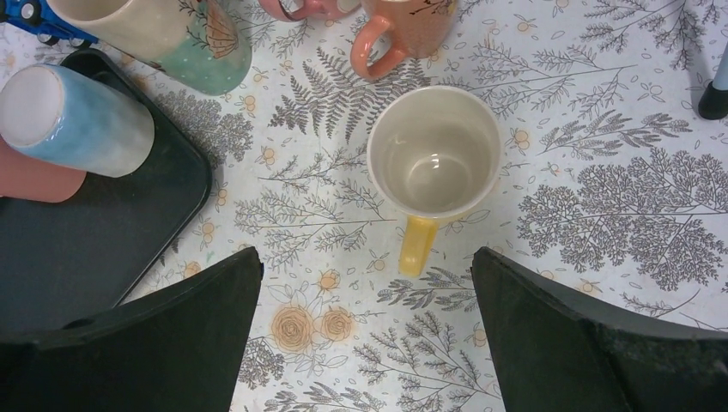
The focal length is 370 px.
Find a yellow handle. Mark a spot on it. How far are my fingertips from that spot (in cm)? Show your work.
Where the fingertips would meet: at (365, 256), depth ≈ 14.9 cm
Yellow handle: at (421, 232), depth ≈ 22.6 cm
Forward = object depth - fingertip depth = 22.6 - 14.9 = 7.7 cm
Right of the fingertips ≈ 3.3 cm
Down from the fingertips ≈ -0.5 cm
Total distance = sqrt(forward^2 + right^2 + down^2) = sqrt(7.7^2 + 3.3^2 + (-0.5)^2) = 8.4 cm
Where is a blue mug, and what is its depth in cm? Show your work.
Location: (74, 124)
Edges: (63, 165), (87, 78)
Apparent span = sqrt((87 - 63)^2 + (165 - 78)^2) = 90 px
True span ≈ 8.0 cm
Depth = focal length * true span / apparent span = 370 * 8.0 / 90 = 32.9 cm
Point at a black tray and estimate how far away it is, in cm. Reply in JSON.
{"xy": [81, 245], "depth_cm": 39.2}
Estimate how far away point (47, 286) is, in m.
0.395
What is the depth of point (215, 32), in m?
0.310
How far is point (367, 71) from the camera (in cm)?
27.4
